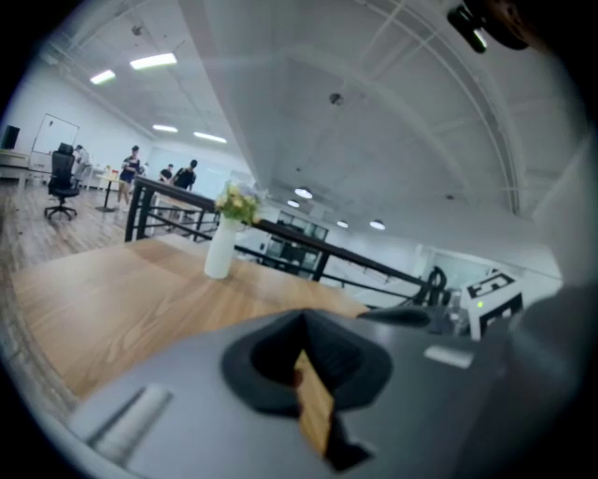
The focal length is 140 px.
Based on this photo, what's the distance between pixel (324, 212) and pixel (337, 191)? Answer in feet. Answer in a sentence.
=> In the real scene, pixel (324, 212) and pixel (337, 191) are separated by 5.6ft, point to point.
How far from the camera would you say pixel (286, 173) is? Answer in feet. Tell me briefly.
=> From the viewpoint of this photo, pixel (286, 173) is 16.5ft away.
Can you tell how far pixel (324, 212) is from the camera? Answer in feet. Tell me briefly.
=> The depth at pixel (324, 212) is 22.7ft.
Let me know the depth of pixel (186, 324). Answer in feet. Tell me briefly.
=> From the lens, pixel (186, 324) is about 0.7ft away.
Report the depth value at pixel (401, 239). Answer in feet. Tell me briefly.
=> Along the camera's viewing axis, pixel (401, 239) is 18.0ft out.
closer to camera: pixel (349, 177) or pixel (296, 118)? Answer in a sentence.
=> In the comparison between pixel (349, 177) and pixel (296, 118), the closer to the camera is pixel (296, 118).
